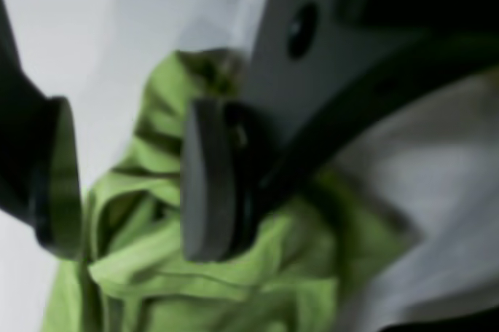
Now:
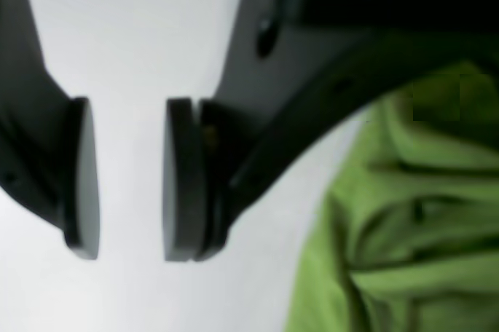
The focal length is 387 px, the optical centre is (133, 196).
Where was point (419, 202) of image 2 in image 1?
[155, 208]
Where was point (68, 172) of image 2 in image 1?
on the gripper
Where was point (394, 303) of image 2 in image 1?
[128, 301]
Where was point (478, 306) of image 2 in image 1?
[199, 307]
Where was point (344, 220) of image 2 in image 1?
[97, 218]
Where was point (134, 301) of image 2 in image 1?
out of view
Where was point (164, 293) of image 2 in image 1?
out of view
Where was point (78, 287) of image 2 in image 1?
out of view
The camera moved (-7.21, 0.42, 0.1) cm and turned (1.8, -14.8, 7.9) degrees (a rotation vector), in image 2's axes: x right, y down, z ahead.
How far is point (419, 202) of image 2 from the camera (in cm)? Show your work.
Same point in image 1: (155, 208)
Lens distortion: too large to triangulate
Depth ≈ 18.5 cm
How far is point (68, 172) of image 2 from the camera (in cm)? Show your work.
Same point in image 1: it moves with the camera, so can't triangulate
Depth ≈ 8.7 cm
